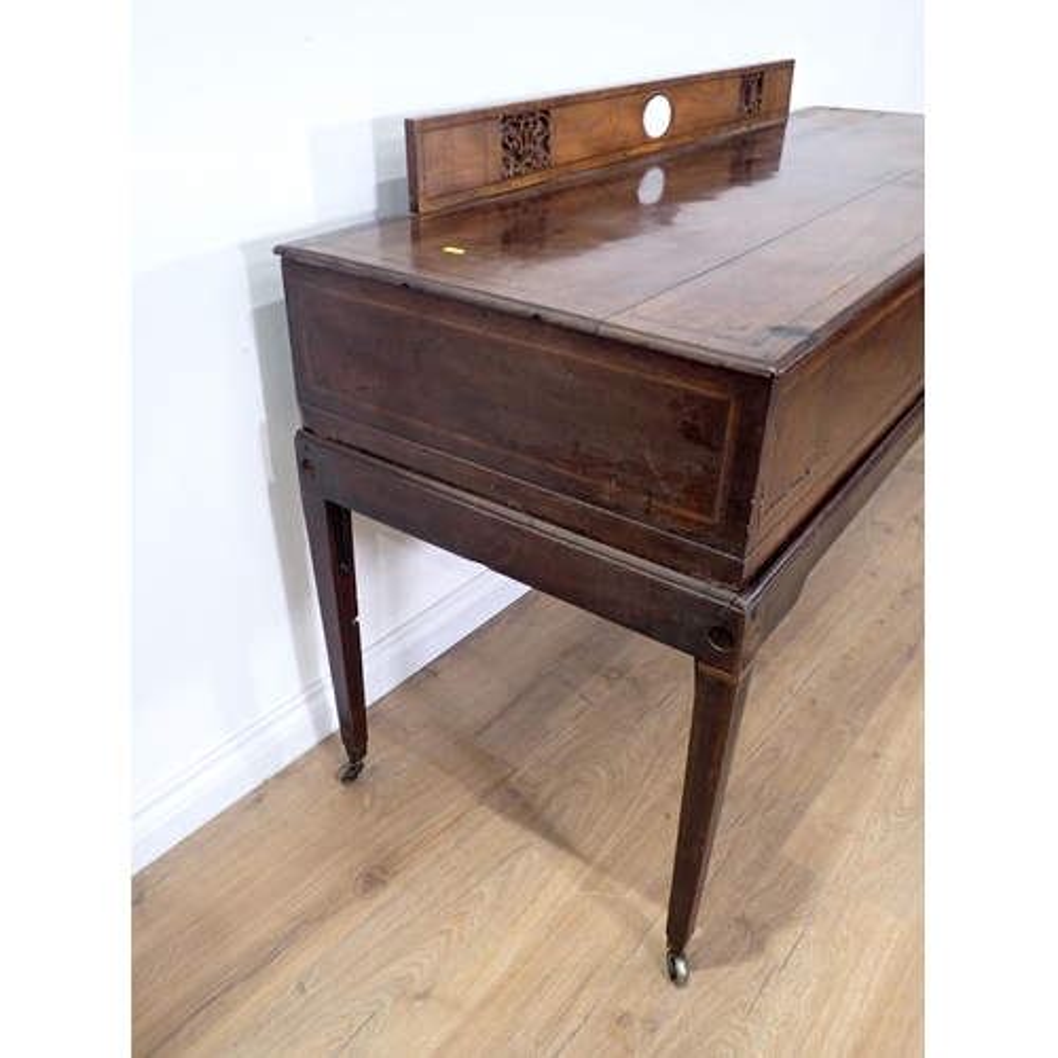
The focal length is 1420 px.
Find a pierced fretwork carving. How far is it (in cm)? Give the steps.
Pixel: (525, 142)
Edge pixels: (517, 174), (534, 111)
Size in the image = sqrt((534 - 517)^2 + (174 - 111)^2) = 65 px
Actual size: about 11.1 cm
Depth = focal length * actual size / size in the image = 1420 * 11.1 / 65 = 242.5 cm
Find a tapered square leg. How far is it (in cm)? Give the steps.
Pixel: (339, 610)
Edge pixels: (309, 462), (356, 775)
Size in the image = sqrt((356 - 309)^2 + (775 - 462)^2) = 317 px
Actual size: about 53.5 cm
Depth = focal length * actual size / size in the image = 1420 * 53.5 / 317 = 239.7 cm
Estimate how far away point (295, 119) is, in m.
2.187
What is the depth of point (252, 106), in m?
2.127
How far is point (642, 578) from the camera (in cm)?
197.9
